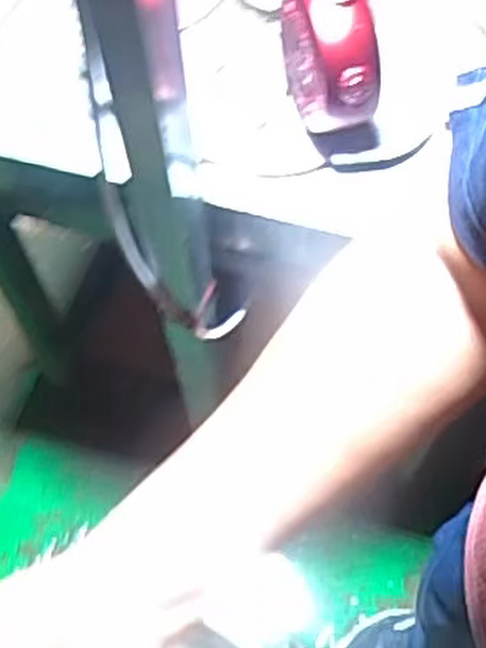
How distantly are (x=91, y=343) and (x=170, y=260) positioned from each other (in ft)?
1.644

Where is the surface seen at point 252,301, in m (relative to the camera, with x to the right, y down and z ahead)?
(0.010, -0.024, 0.837)

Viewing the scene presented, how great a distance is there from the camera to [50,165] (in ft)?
2.320

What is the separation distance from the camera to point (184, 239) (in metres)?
0.715

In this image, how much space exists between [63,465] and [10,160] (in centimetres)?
67.3

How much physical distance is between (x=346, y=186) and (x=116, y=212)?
203 millimetres

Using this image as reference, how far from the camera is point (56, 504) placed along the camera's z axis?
4.179 ft

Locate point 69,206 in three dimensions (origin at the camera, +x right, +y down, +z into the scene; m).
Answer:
(-0.158, -0.110, 0.787)

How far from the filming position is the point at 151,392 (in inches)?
51.77

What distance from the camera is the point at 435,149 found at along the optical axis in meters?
0.720

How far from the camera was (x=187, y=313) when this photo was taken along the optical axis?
0.770m

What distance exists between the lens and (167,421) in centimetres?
135.8

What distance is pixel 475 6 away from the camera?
2.714 feet

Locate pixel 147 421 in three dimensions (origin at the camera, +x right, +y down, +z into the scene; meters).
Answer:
(-0.144, 0.143, 1.381)

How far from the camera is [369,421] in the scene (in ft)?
1.227

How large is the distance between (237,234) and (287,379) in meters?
0.363
